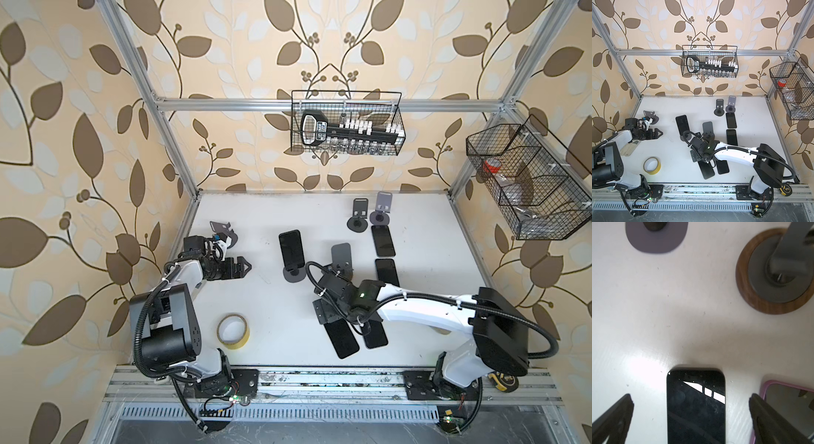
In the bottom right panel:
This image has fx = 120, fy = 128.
Prompt: How far are the gripper fingertips from the pink-cased phone at (797, 406)? Answer in centimetres. Roughly is fine.
Response: 14 cm.

